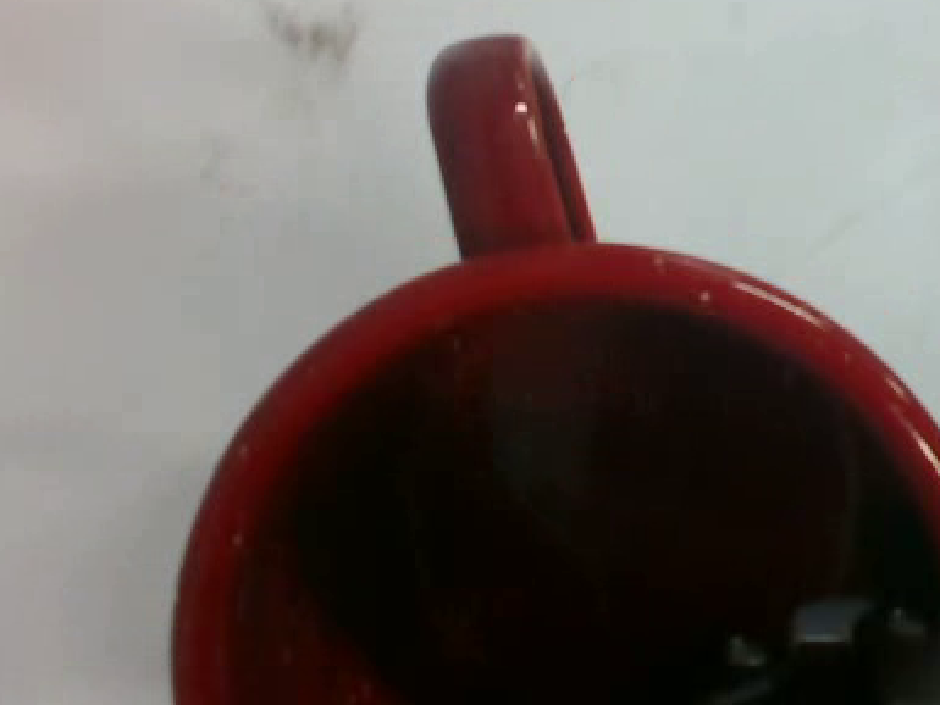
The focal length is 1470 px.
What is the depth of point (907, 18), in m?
0.33
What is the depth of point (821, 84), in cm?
32.4
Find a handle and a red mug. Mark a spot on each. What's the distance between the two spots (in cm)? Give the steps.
Handle: at (496, 120), depth ≈ 17.2 cm
Red mug: at (577, 459), depth ≈ 19.9 cm
Offset across the image ≈ 4.3 cm
Depth offset = 19.9 − 17.2 = 2.7 cm
Total distance = √(offset across the image² + depth offset²) = √(4.3² + 2.7²) = 5.1 cm
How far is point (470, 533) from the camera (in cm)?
20.1
